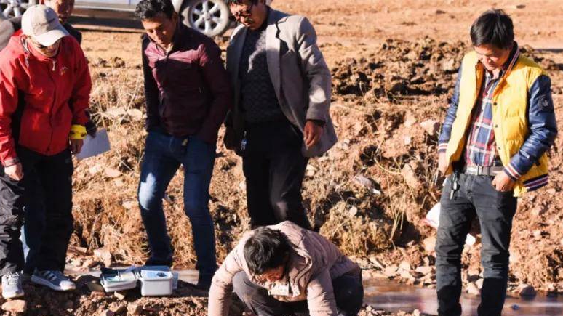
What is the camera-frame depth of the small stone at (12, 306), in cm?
609.8
